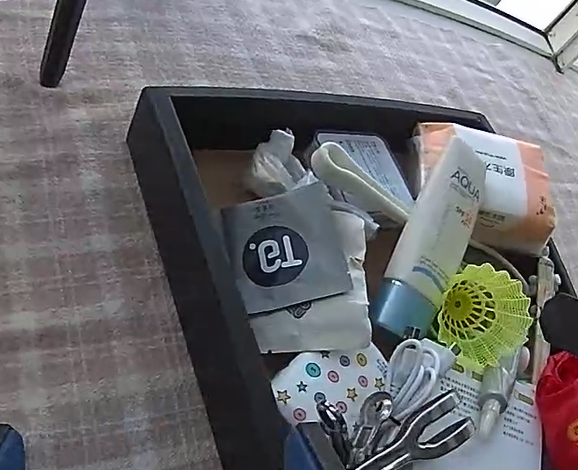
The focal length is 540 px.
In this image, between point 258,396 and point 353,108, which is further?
point 353,108

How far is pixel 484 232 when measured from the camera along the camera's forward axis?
38.3 cm

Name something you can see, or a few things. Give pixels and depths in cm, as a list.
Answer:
- sunscreen tube (434, 241): 32.9 cm
- metal clip (412, 443): 24.9 cm
- black tray (193, 258): 26.0 cm
- grey pouch (285, 258): 29.9 cm
- yellow shuttlecock (487, 315): 32.6 cm
- checked cloth (35, 302): 24.4 cm

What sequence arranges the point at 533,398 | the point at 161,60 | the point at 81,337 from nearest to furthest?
the point at 81,337
the point at 533,398
the point at 161,60

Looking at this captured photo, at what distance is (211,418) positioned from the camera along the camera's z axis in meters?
0.256

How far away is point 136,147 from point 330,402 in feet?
0.598

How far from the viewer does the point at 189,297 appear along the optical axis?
26.8 centimetres

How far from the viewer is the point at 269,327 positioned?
0.282m

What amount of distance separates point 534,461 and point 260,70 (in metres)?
0.350

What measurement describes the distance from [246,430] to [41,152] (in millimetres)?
195

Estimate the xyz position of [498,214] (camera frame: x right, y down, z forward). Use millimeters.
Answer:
(153, -17, 370)

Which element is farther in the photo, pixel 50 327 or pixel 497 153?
pixel 497 153

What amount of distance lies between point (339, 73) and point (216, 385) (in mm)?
323

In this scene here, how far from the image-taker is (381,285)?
330mm

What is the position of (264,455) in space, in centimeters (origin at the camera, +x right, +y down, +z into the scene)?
(-0.8, 9.4, 21.8)

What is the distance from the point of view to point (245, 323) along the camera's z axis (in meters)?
0.242

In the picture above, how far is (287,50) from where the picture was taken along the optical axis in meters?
0.455

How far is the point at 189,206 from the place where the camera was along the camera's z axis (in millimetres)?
259
